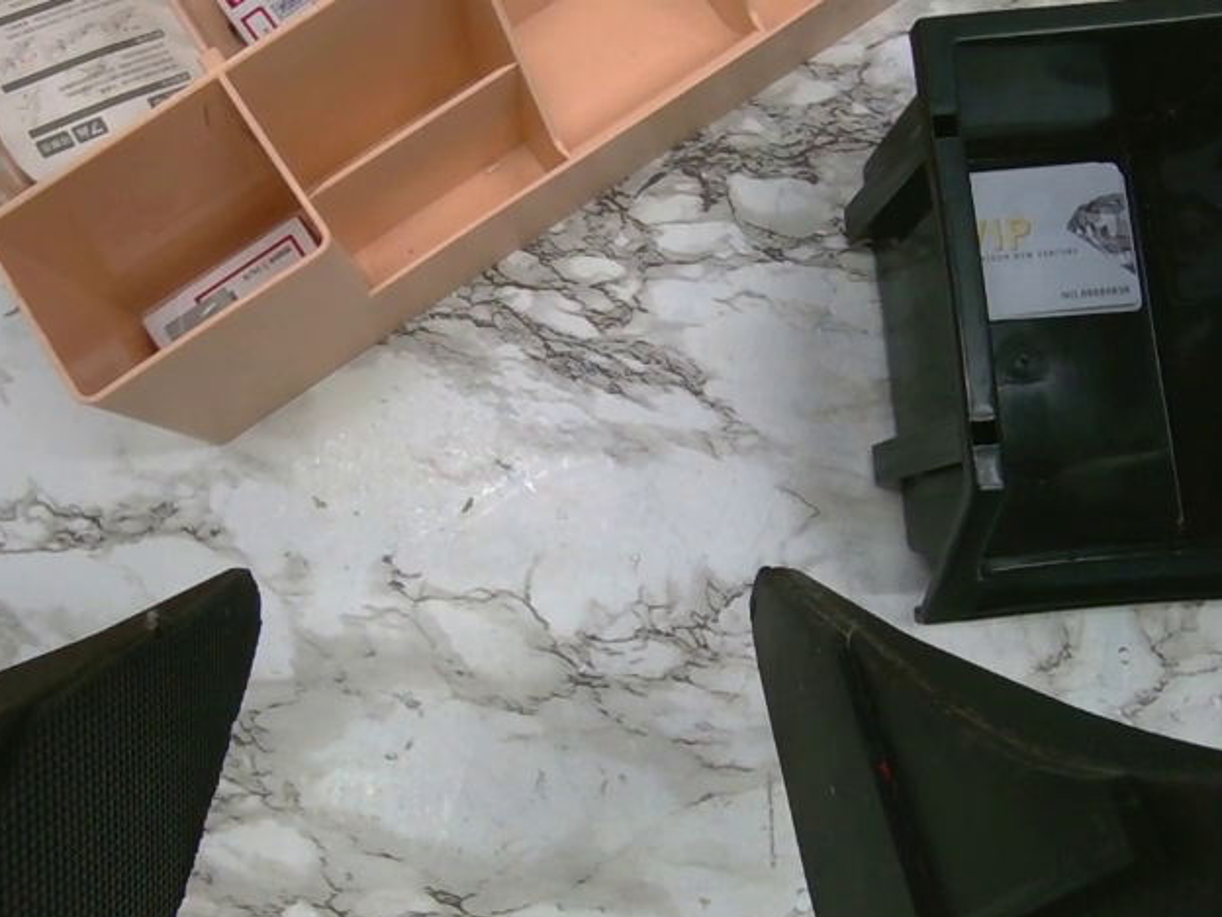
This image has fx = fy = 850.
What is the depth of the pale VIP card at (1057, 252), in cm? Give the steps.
Actual span ≈ 5.6 cm
Endpoints: (1050, 167), (1063, 314)
Span in the image = √((1063 - 1050)² + (314 - 167)²) = 148 px
Distance from the camera = focal length · actual span / span in the image = 850 · 5.6 / 148 = 32.2 cm
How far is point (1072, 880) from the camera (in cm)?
6.2
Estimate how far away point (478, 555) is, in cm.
31.3
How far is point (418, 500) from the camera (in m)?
0.316
